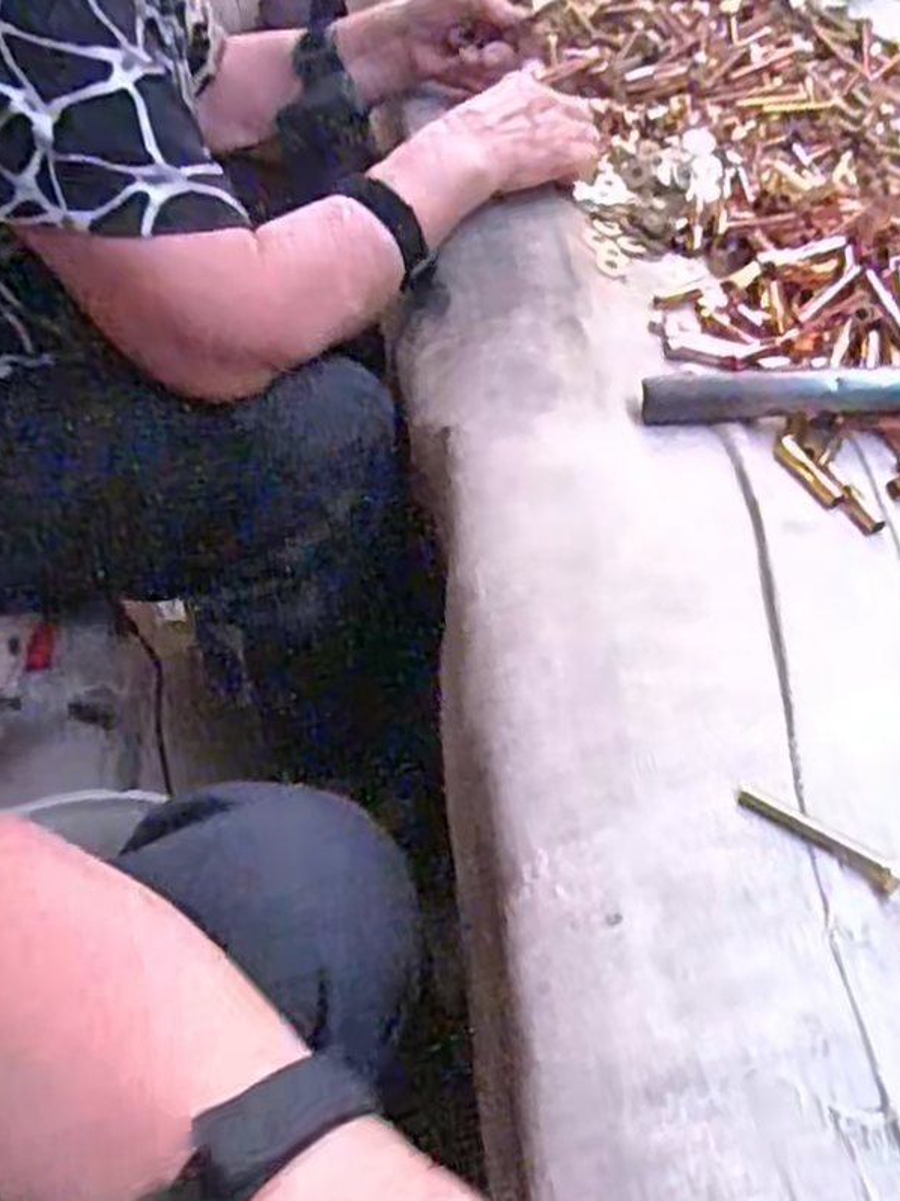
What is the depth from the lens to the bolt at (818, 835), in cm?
37.8
